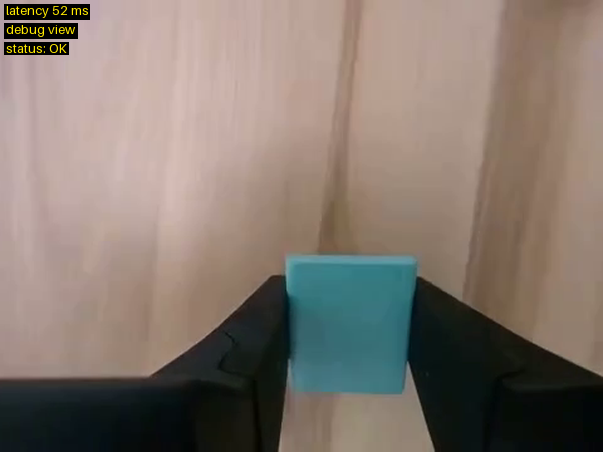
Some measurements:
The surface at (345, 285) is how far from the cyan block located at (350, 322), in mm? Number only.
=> 9
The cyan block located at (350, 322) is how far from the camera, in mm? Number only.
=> 93
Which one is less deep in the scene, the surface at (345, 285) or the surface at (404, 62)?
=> surface at (345, 285)
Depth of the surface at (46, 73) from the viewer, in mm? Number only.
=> 110
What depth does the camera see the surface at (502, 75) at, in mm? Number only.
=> 122
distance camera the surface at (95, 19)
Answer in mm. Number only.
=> 110
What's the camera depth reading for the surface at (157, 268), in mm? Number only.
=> 116
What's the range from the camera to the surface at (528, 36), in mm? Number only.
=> 122
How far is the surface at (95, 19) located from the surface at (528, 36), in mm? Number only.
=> 125
